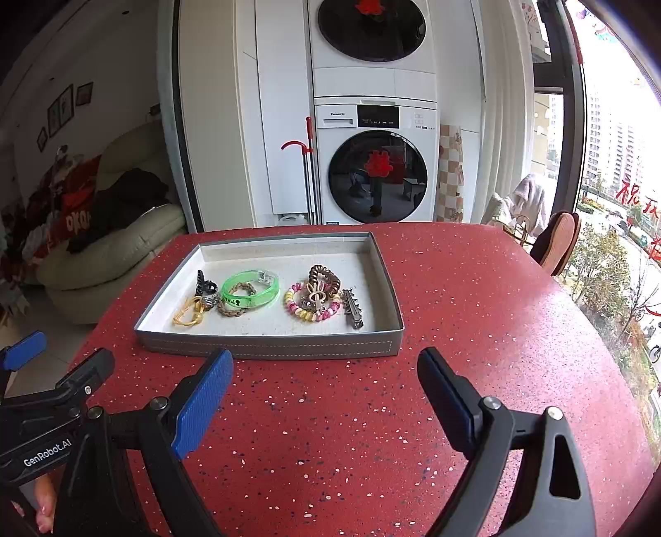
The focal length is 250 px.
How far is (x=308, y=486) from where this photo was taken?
139 mm

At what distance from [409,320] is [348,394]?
115mm

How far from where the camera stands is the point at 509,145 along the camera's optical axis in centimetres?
75.2

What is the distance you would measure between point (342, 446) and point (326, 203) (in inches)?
47.53

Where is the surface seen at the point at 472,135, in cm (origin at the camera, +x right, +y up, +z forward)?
(85.3, 84.4, 109.6)

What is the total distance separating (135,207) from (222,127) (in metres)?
0.586

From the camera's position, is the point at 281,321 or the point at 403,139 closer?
the point at 281,321

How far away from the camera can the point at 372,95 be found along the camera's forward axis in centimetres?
91.4

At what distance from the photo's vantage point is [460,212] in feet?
4.087

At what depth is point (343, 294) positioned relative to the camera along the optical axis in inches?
12.00

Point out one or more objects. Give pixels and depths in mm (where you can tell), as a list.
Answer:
- chair (557, 243)
- white front-loading washing machine (374, 163): 1116 mm
- grey tray (264, 345): 224 mm
- speckled red desk (475, 330): 250 mm

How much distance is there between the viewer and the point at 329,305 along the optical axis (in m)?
0.293

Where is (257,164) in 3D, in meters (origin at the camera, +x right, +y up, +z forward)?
(-0.311, 0.550, 1.068)

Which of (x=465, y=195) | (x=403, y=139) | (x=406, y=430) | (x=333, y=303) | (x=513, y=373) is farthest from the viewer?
(x=465, y=195)

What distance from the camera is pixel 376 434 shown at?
0.564ft

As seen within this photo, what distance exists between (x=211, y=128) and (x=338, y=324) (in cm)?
95.8

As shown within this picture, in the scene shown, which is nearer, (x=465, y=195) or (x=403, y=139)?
(x=403, y=139)

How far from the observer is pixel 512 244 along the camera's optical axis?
0.409 metres
